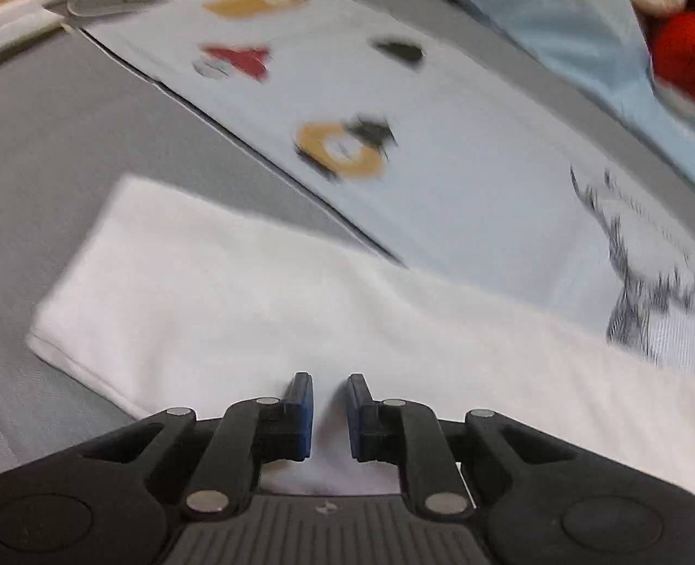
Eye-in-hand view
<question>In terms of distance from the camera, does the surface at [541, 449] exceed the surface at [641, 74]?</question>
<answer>No.</answer>
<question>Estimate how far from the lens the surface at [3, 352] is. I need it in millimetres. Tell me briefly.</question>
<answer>The camera sees the surface at [3, 352] at a depth of 152 millimeters.</answer>
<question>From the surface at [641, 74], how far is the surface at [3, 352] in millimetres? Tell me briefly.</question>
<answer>The estimated distance from the surface at [3, 352] to the surface at [641, 74] is 797 millimeters.</answer>
